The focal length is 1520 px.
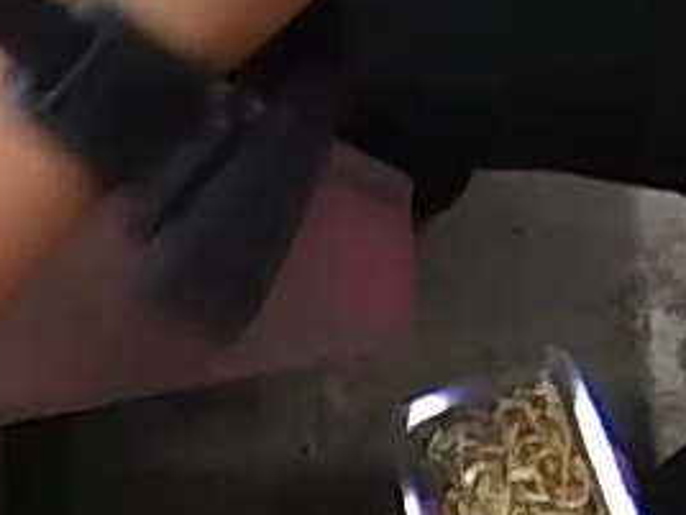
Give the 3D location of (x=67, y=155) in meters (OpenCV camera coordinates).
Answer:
(-0.061, -0.023, 0.344)

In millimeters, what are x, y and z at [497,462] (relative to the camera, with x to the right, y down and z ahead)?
(57, 75, 554)

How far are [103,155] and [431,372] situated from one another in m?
0.815

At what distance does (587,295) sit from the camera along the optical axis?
1168 millimetres

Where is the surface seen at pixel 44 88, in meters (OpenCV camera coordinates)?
(-0.065, -0.037, 0.338)

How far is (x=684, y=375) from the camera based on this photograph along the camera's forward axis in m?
1.144

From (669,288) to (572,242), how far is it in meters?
0.098

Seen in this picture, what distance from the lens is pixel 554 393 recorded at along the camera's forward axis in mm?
552

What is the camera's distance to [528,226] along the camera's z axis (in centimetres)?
111.7

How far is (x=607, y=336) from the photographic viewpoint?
1186 mm

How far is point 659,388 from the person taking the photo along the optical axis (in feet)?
3.766

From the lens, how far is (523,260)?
3.731 feet

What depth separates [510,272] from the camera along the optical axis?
1137 millimetres

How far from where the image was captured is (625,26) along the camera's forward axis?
539mm

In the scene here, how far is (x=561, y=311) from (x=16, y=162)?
86.8 centimetres

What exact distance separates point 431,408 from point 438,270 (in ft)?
1.855
